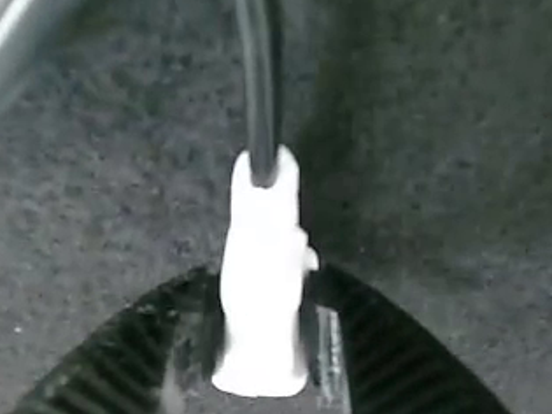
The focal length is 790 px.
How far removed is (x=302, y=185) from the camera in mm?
115

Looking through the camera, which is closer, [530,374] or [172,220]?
[172,220]

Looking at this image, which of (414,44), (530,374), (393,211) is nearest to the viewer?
(414,44)

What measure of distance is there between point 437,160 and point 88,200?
0.053 meters

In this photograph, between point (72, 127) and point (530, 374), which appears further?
point (530, 374)

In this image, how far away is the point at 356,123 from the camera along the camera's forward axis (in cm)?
10.5

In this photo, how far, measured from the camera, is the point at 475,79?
9.8cm

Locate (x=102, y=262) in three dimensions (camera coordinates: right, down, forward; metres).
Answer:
(-0.029, 0.009, 0.134)

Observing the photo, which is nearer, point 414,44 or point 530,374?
point 414,44

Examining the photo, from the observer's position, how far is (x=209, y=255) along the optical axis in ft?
0.426

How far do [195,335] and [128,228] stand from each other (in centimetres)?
2.3

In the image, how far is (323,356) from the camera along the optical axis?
11.7 cm

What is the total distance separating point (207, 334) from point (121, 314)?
0.042ft

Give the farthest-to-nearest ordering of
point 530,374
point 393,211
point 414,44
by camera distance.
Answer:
point 530,374 > point 393,211 > point 414,44

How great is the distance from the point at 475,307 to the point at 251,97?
2.31 inches

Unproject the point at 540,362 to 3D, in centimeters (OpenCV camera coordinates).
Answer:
(4.8, 2.8, 14.4)

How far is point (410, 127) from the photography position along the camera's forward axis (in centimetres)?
10.5

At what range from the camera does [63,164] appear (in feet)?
0.384

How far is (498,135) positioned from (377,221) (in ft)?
0.078

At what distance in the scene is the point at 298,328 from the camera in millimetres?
124

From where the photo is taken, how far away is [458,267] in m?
0.126

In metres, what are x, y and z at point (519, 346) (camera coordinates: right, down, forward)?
(0.043, 0.025, 0.141)

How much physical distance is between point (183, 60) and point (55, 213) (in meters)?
0.039
